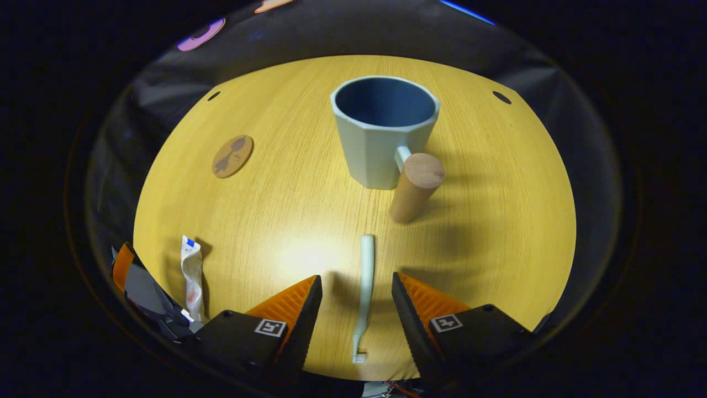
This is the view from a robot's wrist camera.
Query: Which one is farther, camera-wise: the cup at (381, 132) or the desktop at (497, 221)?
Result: The desktop
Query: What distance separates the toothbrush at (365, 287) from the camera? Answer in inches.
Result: 6.2in
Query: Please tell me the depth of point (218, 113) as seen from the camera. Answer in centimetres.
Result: 27.9cm
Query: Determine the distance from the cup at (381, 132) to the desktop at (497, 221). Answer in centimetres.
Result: 19.2cm
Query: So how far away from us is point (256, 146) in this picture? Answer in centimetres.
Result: 22.9cm
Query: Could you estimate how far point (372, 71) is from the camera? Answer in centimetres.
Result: 27.9cm
